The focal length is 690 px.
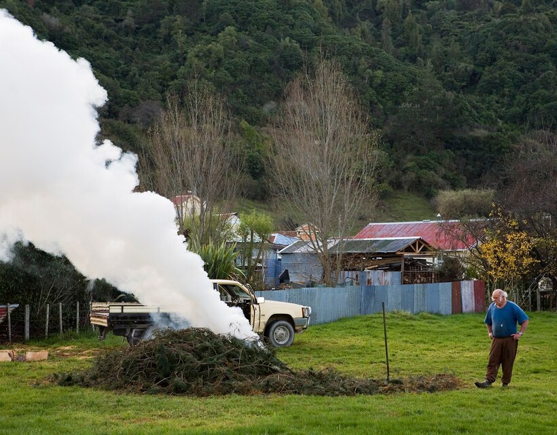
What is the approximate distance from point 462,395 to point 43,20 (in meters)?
63.3

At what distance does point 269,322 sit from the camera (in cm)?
1930

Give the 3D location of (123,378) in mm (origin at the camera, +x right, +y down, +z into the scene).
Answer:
(-2822, 2921, 12539)

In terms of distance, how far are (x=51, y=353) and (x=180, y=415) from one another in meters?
9.03

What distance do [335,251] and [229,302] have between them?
18.4m

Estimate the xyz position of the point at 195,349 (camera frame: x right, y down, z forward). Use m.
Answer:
(-1.58, 2.49, 13.07)

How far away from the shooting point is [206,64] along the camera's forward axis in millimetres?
76562

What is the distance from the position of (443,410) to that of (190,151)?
25.3 meters

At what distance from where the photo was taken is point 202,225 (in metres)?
33.4

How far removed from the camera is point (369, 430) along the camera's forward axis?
8.90 meters

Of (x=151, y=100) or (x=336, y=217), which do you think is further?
(x=151, y=100)

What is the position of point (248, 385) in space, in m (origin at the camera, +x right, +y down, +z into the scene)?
(-0.52, 2.97, 12.20)

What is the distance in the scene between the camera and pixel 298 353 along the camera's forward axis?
59.5 ft

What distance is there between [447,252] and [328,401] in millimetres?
28572

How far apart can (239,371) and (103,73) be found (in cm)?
5996

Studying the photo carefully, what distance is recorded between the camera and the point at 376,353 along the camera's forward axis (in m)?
18.3

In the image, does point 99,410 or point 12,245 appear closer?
point 99,410

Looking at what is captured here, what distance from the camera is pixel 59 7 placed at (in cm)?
7850

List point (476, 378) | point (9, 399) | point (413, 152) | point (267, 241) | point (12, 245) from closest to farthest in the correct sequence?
point (9, 399) < point (476, 378) < point (12, 245) < point (267, 241) < point (413, 152)

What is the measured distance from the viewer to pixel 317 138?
110 ft

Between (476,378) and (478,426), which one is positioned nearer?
(478,426)

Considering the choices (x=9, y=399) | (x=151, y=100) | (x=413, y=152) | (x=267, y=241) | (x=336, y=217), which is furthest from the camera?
(x=413, y=152)

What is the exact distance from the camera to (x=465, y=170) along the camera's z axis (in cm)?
7712
